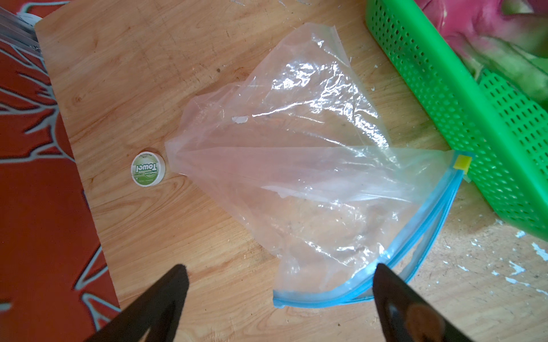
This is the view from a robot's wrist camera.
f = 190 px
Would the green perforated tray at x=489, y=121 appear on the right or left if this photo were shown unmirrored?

Right

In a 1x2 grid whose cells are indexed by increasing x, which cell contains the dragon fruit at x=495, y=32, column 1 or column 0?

Column 1

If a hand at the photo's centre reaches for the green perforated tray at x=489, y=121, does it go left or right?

Right

